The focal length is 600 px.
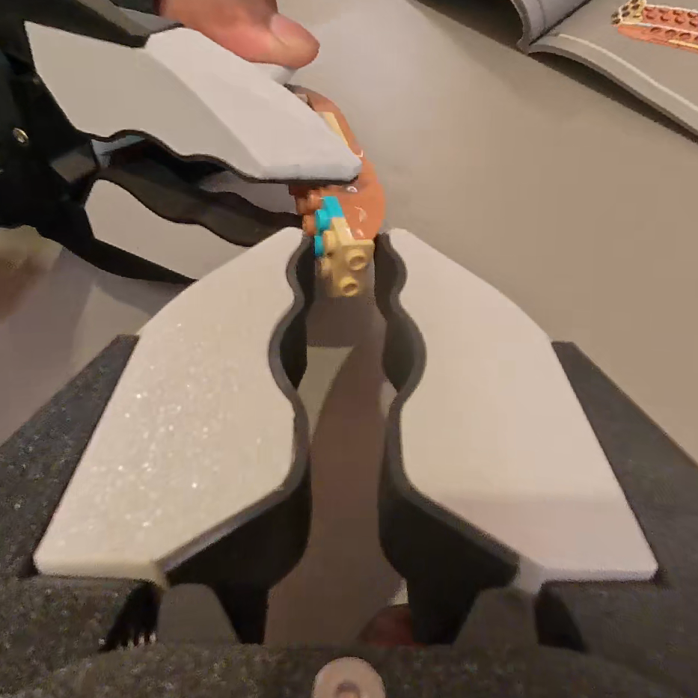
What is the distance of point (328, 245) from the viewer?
131 mm

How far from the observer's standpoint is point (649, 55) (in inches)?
8.13

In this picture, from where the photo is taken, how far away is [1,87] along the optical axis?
0.159 meters

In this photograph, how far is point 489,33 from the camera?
25.9 cm

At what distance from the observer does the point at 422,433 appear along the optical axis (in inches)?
3.17

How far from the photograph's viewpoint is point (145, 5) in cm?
14.5

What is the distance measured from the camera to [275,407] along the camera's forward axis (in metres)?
0.084

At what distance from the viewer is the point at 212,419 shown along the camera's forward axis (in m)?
0.082

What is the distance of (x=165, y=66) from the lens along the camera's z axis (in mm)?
129
